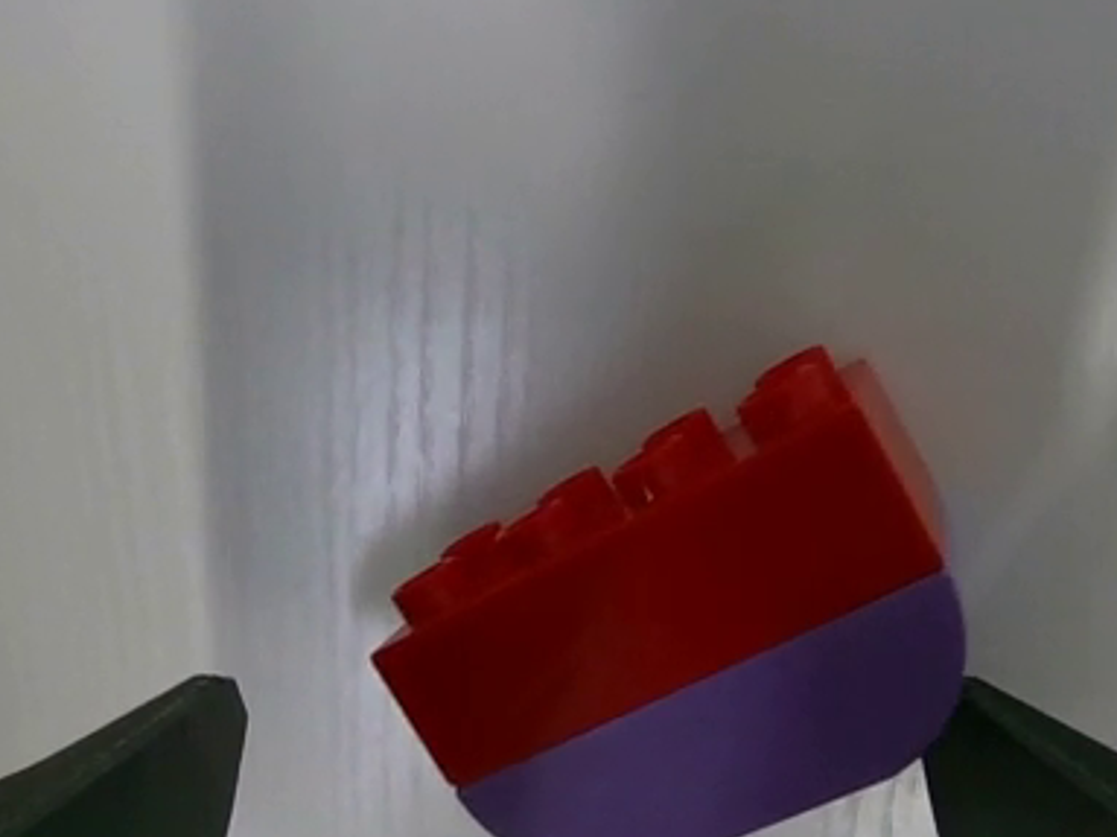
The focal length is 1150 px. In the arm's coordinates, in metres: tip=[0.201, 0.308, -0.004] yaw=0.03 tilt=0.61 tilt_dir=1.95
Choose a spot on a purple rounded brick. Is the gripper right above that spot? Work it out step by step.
Purple rounded brick: pixel (724, 739)
Spot straight below the gripper: (577, 711)
Error right in the picture ~ 0.022 m
Error up in the picture ~ 0.007 m, ignoring height (the point only appears below the landing spot because of the viewpoint)
Picture right, in the arm's axes = (cos(yaw), sin(yaw)) = (cos(0.03), sin(0.03)) = (1.000, 0.030)
Picture up, in the arm's axes = (-sin(yaw), cos(yaw)) = (-0.030, 1.000)
Move = error right * picture right + error up * picture up = 0.022 * (1.000, 0.030) + 0.007 * (-0.030, 1.000) = (0.022, 0.008) m
Target = tip + move = (0.201, 0.308) + (0.022, 0.008) = (0.223, 0.316) m
Distance to move = sqrt(0.022**2 + 0.008**2) = 0.023 m
Lined up (within 0.02 m)? 0.023 >= 0.02, so no
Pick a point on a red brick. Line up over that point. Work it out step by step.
Red brick: pixel (651, 575)
Spot straight below the gripper: (577, 711)
Error right in the picture ~ 0.014 m
Error up in the picture ~ 0.026 m
Picture right, in the arm's axes = (cos(yaw), sin(yaw)) = (cos(0.03), sin(0.03)) = (1.000, 0.030)
Picture up, in the arm's axes = (-sin(yaw), cos(yaw)) = (-0.030, 1.000)
Move = error right * picture right + error up * picture up = 0.014 * (1.000, 0.030) + 0.026 * (-0.030, 1.000) = (0.013, 0.026) m
Target = tip + move = (0.201, 0.308) + (0.013, 0.026) = (0.214, 0.334) m
Distance to move = sqrt(0.013**2 + 0.026**2) = 0.029 m
Lined up before moving (within 0.02 m)? 0.029 >= 0.02, so no
